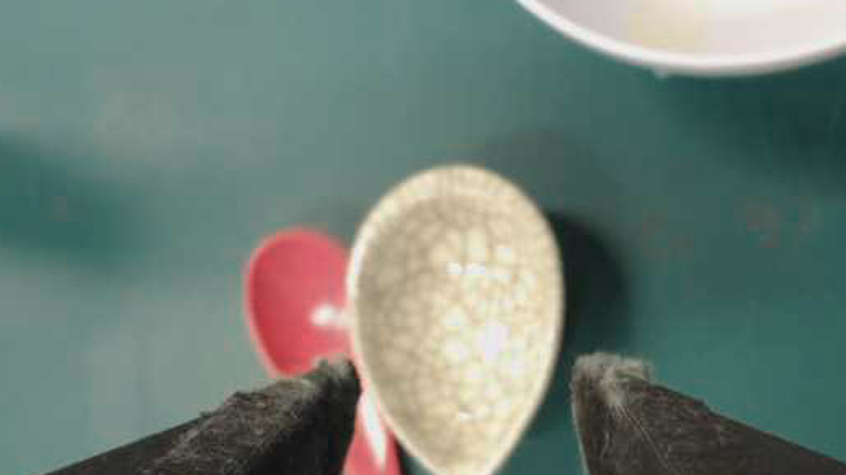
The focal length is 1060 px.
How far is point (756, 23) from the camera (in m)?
0.29
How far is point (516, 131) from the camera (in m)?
0.32
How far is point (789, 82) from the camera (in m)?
0.30
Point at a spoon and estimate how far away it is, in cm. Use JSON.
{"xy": [298, 268], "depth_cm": 32.4}
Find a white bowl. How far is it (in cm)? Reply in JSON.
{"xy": [776, 0], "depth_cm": 29.1}
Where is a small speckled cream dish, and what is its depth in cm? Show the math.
Position in the image: (454, 273)
Edges: (351, 326), (561, 326)
Apparent size = 561 − 351 = 210 px
Actual size ≈ 5.9 cm
Depth = focal length × actual size / apparent size = 1060 × 5.9 / 210 = 29.8 cm
